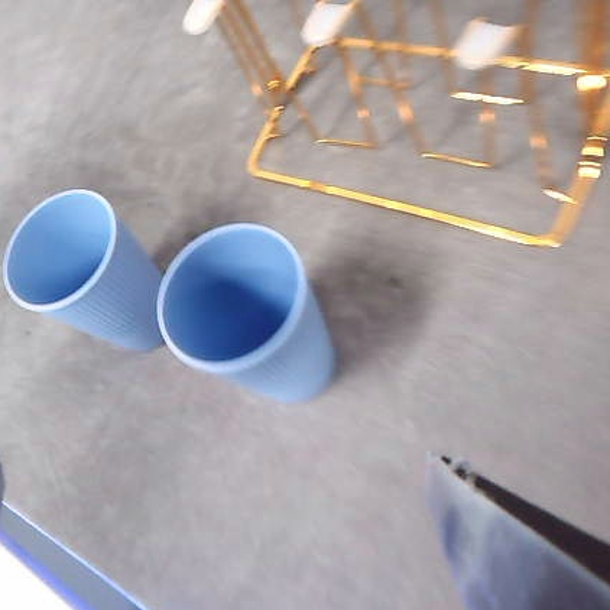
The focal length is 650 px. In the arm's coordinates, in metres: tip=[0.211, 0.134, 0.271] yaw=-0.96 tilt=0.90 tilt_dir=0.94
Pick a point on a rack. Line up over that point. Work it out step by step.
Rack: at (434, 117)
Going straight down, the gripper lands at: (405, 599)
Gap right in the image ≈ 0.056 m
Gap up in the image ≈ 0.306 m
Image right, in the arm's axes = (cos(yaw), sin(yaw)) = (cos(-0.96), sin(-0.96)) = (0.574, -0.819)
Image up, in the arm's axes = (-sin(yaw), cos(yaw)) = (0.819, 0.574)
Move = gap right × image right + gap up × image up = 0.056 × (0.574, -0.819) + 0.306 × (0.819, 0.574) = (0.283, 0.130) m
New position = tip + move = (0.211, 0.134) + (0.283, 0.130) = (0.494, 0.264) m
Distance to move = √(0.283² + 0.130²) = 0.311 m
Lined up to begin with (within 0.02 m)? 0.311 ≥ 0.02, so no
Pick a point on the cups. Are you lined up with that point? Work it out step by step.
Cups: at (75, 266)
Going straight down, the gripper lands at: (405, 599)
Gap right in the image ≈ -0.196 m
Gap up in the image ≈ 0.219 m
Image right, in the arm's axes = (cos(yaw), sin(yaw)) = (cos(-0.96), sin(-0.96)) = (0.574, -0.819)
Image up, in the arm's axes = (-sin(yaw), cos(yaw)) = (0.819, 0.574)
Move = gap right × image right + gap up × image up = -0.196 × (0.574, -0.819) + 0.219 × (0.819, 0.574) = (0.067, 0.286) m
New position = tip + move = (0.211, 0.134) + (0.067, 0.286) = (0.278, 0.420) m
Distance to move = √(0.067² + 0.286²) = 0.294 m
Lined up (within 0.02 m)? 0.294 ≥ 0.02, so no
